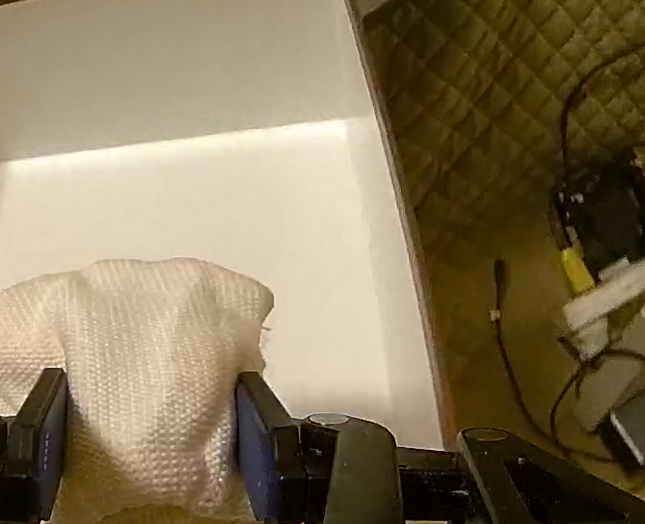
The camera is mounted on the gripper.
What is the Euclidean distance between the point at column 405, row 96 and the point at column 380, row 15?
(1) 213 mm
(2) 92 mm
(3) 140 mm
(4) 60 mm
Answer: (3) 140 mm
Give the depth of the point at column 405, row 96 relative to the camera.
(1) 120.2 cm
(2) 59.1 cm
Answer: (2) 59.1 cm
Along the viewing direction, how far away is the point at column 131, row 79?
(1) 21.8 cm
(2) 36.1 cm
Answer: (2) 36.1 cm
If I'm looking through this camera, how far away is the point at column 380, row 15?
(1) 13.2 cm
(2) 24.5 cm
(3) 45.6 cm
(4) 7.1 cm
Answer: (3) 45.6 cm
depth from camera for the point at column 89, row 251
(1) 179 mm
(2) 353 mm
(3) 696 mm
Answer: (2) 353 mm
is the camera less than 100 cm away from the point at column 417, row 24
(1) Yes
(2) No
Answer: (1) Yes
